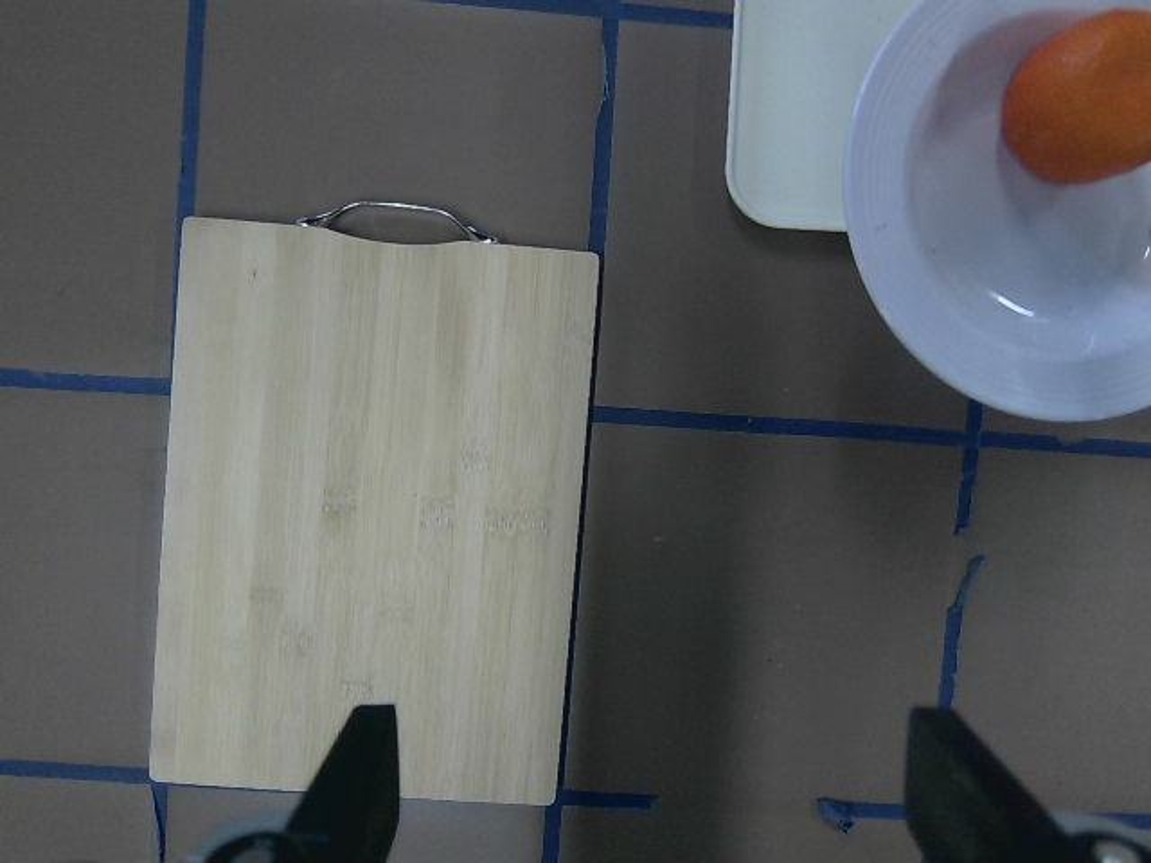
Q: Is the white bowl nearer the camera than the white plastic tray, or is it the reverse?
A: white bowl
